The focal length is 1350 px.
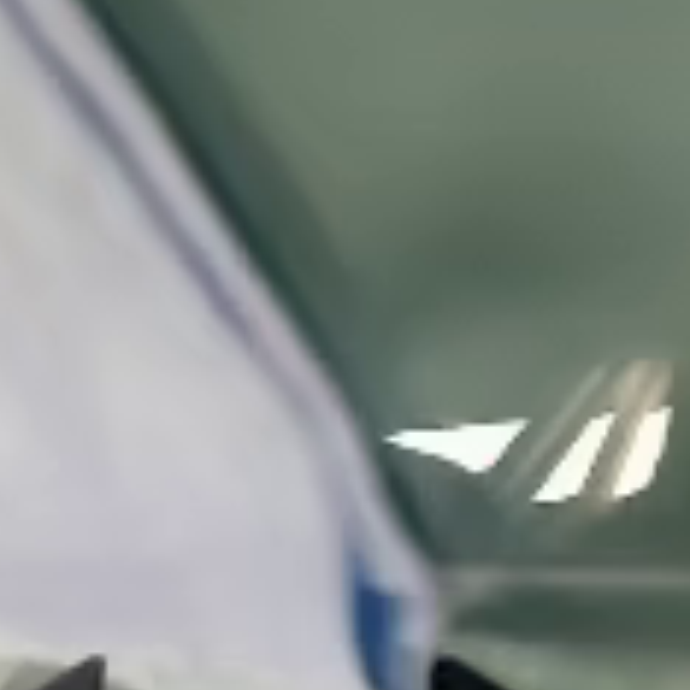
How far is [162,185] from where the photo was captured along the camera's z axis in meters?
0.165

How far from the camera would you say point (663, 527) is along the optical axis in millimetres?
155

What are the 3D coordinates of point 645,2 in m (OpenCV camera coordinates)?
(0.025, -0.029, 0.119)

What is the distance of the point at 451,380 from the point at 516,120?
0.121 ft

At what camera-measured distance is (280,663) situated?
22.2 cm

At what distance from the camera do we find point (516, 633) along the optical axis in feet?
0.596

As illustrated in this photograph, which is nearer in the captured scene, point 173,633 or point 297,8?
point 297,8

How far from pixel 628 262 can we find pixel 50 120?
76 millimetres

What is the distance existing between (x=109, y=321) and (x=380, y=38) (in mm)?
70

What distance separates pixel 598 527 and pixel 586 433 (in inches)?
0.57

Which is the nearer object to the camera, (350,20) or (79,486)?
(350,20)

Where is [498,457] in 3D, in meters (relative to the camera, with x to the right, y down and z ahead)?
(0.018, 0.013, 0.163)

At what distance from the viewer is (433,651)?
0.195 meters

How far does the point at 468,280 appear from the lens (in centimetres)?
14.8

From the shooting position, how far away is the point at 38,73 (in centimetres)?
16.5

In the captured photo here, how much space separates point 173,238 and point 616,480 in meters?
0.062

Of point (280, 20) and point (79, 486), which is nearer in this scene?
point (280, 20)

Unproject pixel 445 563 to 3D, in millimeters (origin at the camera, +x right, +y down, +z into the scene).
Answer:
(13, 29, 181)

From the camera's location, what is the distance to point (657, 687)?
172 mm

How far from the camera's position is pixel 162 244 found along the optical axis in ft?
0.565

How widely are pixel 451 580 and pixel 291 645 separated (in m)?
0.044
